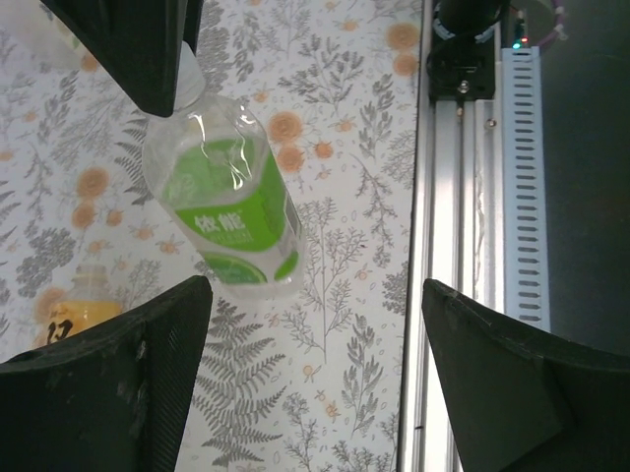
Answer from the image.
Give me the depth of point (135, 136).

18.3 inches

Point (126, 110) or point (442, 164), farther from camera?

point (126, 110)

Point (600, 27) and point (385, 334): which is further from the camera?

point (600, 27)

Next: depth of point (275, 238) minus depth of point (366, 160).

-8.1 inches

